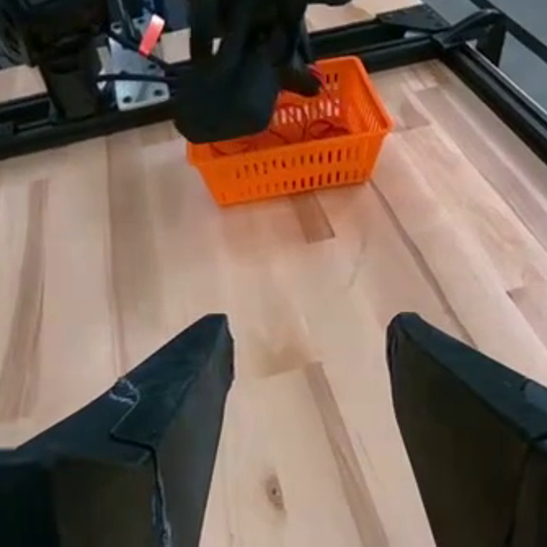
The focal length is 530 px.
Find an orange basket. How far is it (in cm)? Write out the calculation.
Location: (314, 164)
Opposite edges: (215, 200), (379, 98)
Size in pixels = √((379 − 215)² + (200 − 98)²) = 193 px
True size ≈ 15.0 cm
Depth = focal length × true size / size in pixels = 530 × 15.0 / 193 = 41.2 cm
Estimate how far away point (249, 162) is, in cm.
39.1
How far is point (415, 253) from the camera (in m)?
0.376
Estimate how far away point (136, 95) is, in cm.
51.3
